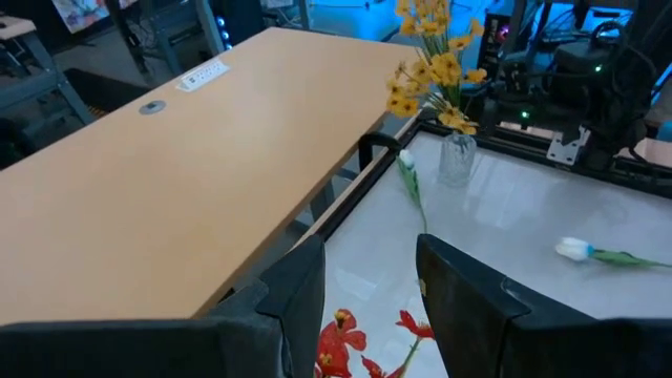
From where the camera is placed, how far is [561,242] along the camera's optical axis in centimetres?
56.0

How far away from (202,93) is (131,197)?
1.485 feet

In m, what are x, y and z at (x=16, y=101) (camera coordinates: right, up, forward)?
(-2.040, 0.574, 2.127)

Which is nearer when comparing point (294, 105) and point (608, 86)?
point (608, 86)

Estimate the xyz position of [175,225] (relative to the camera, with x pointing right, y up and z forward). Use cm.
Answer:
(-31.7, -6.4, 65.7)

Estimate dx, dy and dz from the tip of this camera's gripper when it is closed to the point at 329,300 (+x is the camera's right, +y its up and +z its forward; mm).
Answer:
(-26, -154, 432)

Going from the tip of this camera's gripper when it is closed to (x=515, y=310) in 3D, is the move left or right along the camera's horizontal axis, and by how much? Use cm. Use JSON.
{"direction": "right", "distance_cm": 2.1}

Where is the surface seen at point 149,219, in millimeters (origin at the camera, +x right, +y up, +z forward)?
(-379, -55, 675)

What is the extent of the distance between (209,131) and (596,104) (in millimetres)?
828

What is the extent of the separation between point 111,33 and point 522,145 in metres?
5.613

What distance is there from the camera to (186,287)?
55.5 centimetres

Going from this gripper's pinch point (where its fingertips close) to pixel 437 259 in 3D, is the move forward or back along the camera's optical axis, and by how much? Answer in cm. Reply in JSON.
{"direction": "back", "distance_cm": 2.3}

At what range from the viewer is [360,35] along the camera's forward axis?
3.338 m

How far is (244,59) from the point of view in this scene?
4.017 ft

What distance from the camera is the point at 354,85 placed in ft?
3.303

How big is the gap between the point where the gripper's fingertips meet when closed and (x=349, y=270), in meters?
0.485

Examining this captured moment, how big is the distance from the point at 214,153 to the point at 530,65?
0.672 meters

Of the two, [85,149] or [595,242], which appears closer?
[595,242]

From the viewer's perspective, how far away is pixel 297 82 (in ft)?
3.463

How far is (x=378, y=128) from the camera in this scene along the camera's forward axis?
87.0cm

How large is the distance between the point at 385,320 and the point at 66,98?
111.90 inches

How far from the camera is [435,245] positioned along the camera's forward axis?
0.314ft

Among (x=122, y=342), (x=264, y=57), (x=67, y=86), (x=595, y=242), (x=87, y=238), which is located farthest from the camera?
(x=67, y=86)

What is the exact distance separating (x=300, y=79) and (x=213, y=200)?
0.538 m

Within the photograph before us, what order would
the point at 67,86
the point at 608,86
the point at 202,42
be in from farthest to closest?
the point at 202,42 > the point at 67,86 > the point at 608,86

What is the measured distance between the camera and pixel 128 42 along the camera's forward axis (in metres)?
3.348

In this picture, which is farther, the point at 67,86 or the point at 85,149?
the point at 67,86
